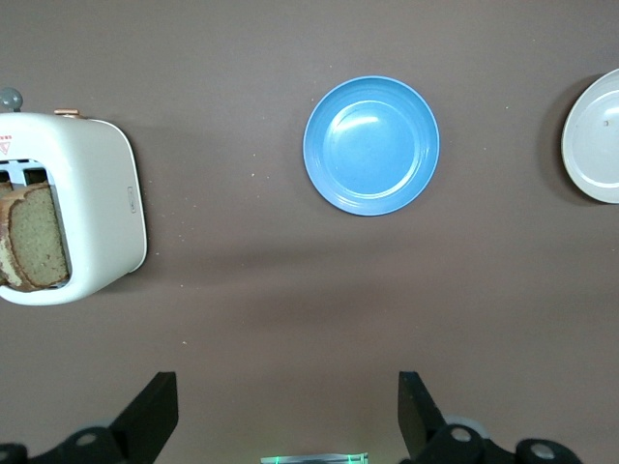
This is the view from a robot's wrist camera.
Q: Please determine the vector pointing from the gripper's fingertips to the slice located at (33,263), with components in cm along the camera axes (x right, y down, z forward).
A: [-27.8, -3.4, 21.9]
Q: Vector, fingertips to the white toaster, camera axes x right, y down, z forward, cm.
A: [-25.9, -15.8, 27.4]
